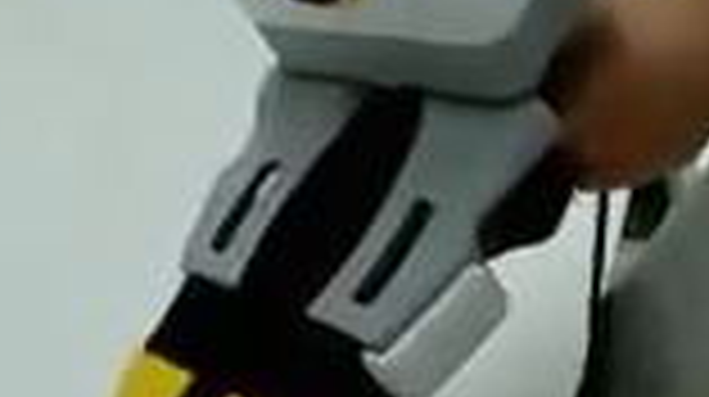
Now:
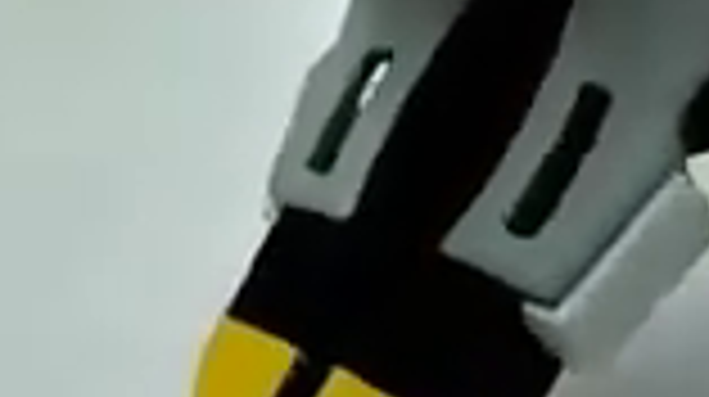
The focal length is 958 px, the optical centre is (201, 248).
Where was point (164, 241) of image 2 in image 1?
[165, 213]
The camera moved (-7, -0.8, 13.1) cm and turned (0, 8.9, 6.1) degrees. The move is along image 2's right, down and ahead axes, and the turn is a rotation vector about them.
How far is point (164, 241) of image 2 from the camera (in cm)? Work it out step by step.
In image 1: (165, 213)
Lens distortion: small
Corrected for the turn = (165, 213) rotated by (0, -8.9, -6.1) degrees = (11, 224)
Parallax in x = 11 − 164 = -153 px
Pixels from centre = 11 − 201 = -190 px
Depth = (focal length × move right − pixels from centre × move ahead) ÷ parallax = (958 × (-7) − (-190) × 13.1) ÷ (-153) = (-6706 − (-2489)) ÷ (-153) = -4217 ÷ (-153) = 27.6 cm
